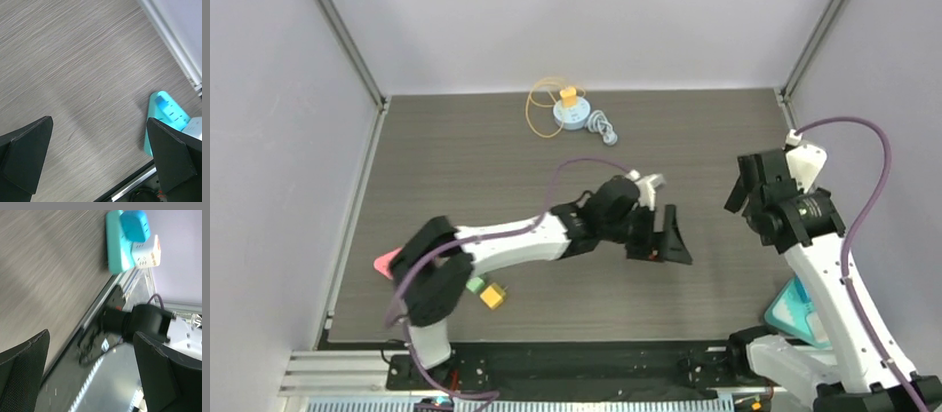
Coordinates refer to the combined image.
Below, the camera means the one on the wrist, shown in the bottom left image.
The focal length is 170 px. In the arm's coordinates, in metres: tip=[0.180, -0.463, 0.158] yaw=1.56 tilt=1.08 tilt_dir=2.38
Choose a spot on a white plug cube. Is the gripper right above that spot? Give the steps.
White plug cube: at (147, 252)
Spot straight below the gripper: (15, 314)
Error right in the picture ≈ 0.279 m
Error up in the picture ≈ 0.114 m
Picture right, in the arm's axes = (cos(yaw), sin(yaw)) = (cos(1.56), sin(1.56)) = (0.011, 1.000)
Picture up, in the arm's axes = (-sin(yaw), cos(yaw)) = (-1.000, 0.011)
Move = error right × picture right + error up × picture up = 0.279 × (0.011, 1.000) + 0.114 × (-1.000, 0.011) = (-0.111, 0.280) m
New position = tip + move = (0.180, -0.463) + (-0.111, 0.280) = (0.069, -0.183) m
Distance to move = √((-0.111)² + 0.280²) = 0.301 m
Lined up (within 0.02 m)? 0.301 ≥ 0.02, so no
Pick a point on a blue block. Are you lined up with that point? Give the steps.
Blue block: at (134, 225)
Spot straight below the gripper: (15, 314)
Error right in the picture ≈ 0.222 m
Error up in the picture ≈ 0.161 m
Picture right, in the arm's axes = (cos(yaw), sin(yaw)) = (cos(1.56), sin(1.56)) = (0.011, 1.000)
Picture up, in the arm's axes = (-sin(yaw), cos(yaw)) = (-1.000, 0.011)
Move = error right × picture right + error up × picture up = 0.222 × (0.011, 1.000) + 0.161 × (-1.000, 0.011) = (-0.159, 0.224) m
New position = tip + move = (0.180, -0.463) + (-0.159, 0.224) = (0.021, -0.239) m
Distance to move = √((-0.159)² + 0.224²) = 0.275 m
Lined up (within 0.02 m)? 0.275 ≥ 0.02, so no
